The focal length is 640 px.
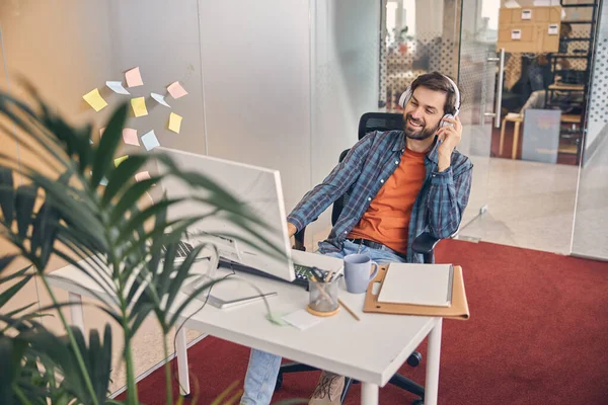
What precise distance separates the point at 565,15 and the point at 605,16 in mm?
529

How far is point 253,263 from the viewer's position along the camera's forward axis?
72.3 inches

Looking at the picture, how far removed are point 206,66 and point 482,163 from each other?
92.2 inches

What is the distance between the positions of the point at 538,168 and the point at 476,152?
2.98 feet

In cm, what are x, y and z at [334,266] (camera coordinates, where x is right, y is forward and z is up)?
(10, 202, -20)

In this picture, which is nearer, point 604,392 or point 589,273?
point 604,392

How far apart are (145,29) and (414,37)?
2235 millimetres

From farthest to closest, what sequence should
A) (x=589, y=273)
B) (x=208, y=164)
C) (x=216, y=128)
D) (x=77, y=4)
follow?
(x=589, y=273) → (x=216, y=128) → (x=77, y=4) → (x=208, y=164)

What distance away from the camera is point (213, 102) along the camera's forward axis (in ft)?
9.91

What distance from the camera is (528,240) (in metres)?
4.37

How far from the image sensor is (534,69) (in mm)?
4438

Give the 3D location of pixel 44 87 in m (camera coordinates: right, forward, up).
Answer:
(-0.90, 2.22, 0.40)

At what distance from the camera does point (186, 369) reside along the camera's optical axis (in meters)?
2.53

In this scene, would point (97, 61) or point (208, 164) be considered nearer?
point (208, 164)

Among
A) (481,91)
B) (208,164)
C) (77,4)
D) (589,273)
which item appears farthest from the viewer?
(481,91)

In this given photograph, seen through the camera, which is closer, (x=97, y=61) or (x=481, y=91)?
(x=97, y=61)

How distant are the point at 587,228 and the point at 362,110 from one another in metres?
1.66

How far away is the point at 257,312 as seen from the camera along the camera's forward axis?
176 cm

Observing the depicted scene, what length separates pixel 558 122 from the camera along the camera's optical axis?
464 cm

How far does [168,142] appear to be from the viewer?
2789 millimetres

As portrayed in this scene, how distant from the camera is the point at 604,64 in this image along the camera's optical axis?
12.4 ft

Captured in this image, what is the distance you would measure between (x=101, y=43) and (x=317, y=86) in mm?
1835

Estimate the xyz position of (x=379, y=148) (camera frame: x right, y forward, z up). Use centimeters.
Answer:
(32, 269, 23)
